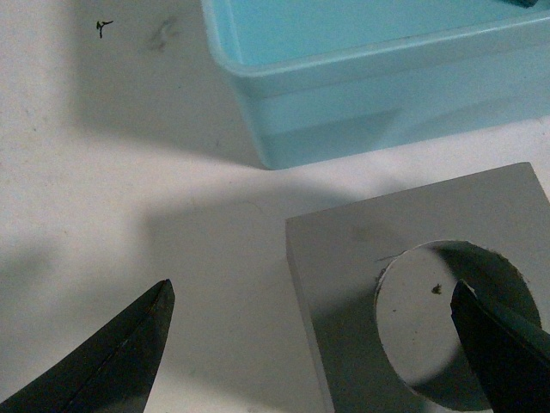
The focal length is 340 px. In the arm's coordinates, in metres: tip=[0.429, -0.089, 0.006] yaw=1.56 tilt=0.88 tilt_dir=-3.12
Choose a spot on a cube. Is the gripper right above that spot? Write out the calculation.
Cube: pixel (344, 258)
Spot straight below the gripper: (303, 287)
Error right in the picture ≈ 0.013 m
Error up in the picture ≈ 0.010 m
Picture right, in the arm's axes = (cos(yaw), sin(yaw)) = (cos(1.56), sin(1.56)) = (0.011, 1.000)
Picture up, in the arm's axes = (-sin(yaw), cos(yaw)) = (-1.000, 0.011)
Move = error right × picture right + error up × picture up = 0.013 × (0.011, 1.000) + 0.010 × (-1.000, 0.011) = (-0.010, 0.013) m
Goal = tip + move = (0.429, -0.089) + (-0.010, 0.013) = (0.419, -0.076) m
Length of the move = √((-0.010)² + 0.013²) = 0.016 m
Lined up (within 0.02 m)? 0.016 < 0.02, so yes
